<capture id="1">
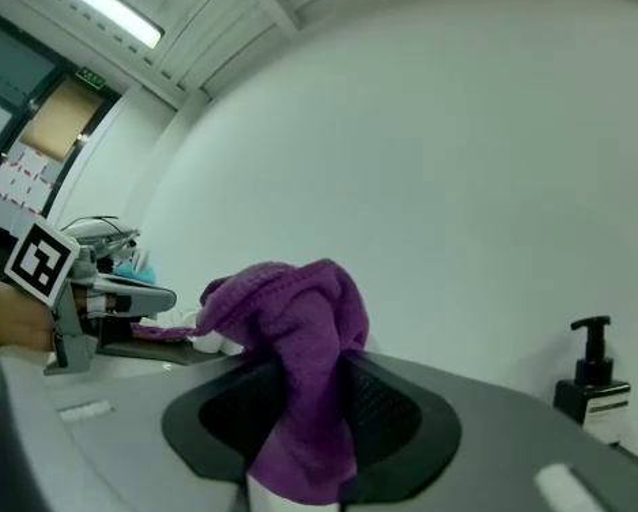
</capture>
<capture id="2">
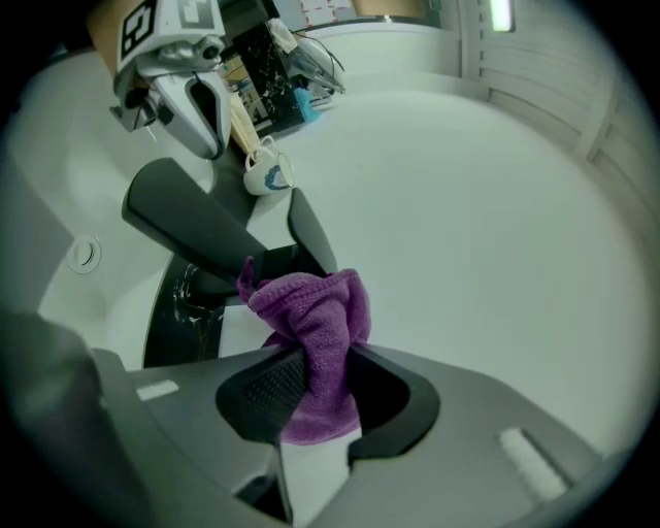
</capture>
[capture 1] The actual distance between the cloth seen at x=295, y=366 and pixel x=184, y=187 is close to 128 centimeters.
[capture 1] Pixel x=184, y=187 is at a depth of 102 centimeters.
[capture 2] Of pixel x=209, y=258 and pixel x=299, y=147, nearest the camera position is pixel x=209, y=258.
